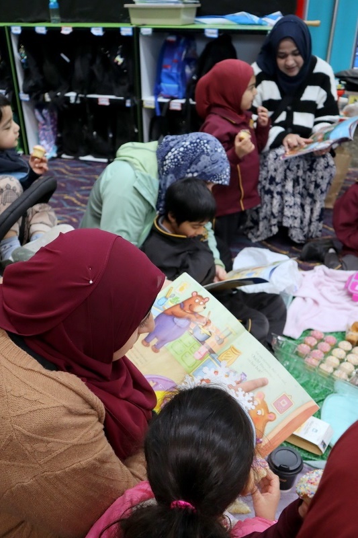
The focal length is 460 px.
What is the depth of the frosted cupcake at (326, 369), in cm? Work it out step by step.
Opposite edges: (319, 365), (333, 371)
Real span ≈ 6.0 cm
Apparent span = sqrt((333 - 319)^2 + (371 - 365)^2) = 15 px
Distance from the camera = focal length * real span / apparent span = 460 * 6.0 / 15 = 184.0 cm
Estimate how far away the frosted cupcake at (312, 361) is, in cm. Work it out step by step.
Opposite edges: (306, 355), (318, 366)
Real span ≈ 6.2 cm
Apparent span = sqrt((318 - 306)^2 + (366 - 355)^2) = 16 px
Distance from the camera = focal length * real span / apparent span = 460 * 6.2 / 16 = 178.2 cm
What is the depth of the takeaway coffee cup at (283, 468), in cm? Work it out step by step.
Opposite edges: (273, 450), (291, 487)
Real span ≈ 11.8 cm
Apparent span = sqrt((291 - 273)^2 + (487 - 450)^2) = 41 px
Distance from the camera = focal length * real span / apparent span = 460 * 11.8 / 41 = 132.4 cm
